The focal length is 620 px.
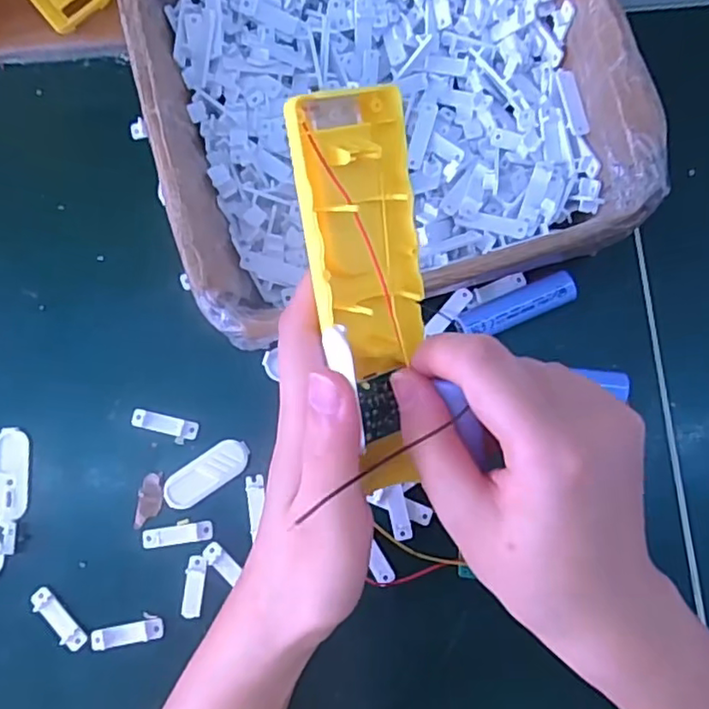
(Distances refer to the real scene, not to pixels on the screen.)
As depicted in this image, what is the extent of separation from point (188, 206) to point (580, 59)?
0.213 metres

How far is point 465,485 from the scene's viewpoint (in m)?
0.209

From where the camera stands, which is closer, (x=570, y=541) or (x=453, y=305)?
(x=570, y=541)

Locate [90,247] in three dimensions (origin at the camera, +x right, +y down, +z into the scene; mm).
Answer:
(-157, -64, 369)

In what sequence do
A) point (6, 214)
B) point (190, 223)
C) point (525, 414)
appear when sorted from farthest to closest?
point (6, 214) > point (190, 223) > point (525, 414)

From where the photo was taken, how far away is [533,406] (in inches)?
7.41

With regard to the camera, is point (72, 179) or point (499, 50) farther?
point (72, 179)

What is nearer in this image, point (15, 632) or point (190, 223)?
point (190, 223)

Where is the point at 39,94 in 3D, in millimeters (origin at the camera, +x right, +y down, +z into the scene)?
(-199, -164, 392)

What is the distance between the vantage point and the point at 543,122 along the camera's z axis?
12.83 inches

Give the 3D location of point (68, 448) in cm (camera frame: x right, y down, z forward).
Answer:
(-16.0, 5.2, 34.6)

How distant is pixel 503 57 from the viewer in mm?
339

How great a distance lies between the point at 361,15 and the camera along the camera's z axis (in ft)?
1.096

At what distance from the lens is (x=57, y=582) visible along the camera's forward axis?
1.085ft

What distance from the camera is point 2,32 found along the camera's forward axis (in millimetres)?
392

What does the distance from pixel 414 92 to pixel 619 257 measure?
15.0 cm

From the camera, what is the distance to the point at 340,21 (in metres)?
0.338

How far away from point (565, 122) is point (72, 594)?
36.0cm

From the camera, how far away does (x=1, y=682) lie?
1.052 ft

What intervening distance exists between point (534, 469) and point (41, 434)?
0.283m

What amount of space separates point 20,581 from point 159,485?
0.284 ft

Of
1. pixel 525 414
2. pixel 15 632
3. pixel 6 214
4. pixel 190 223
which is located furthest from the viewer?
pixel 6 214

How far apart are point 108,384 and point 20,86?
20.5cm
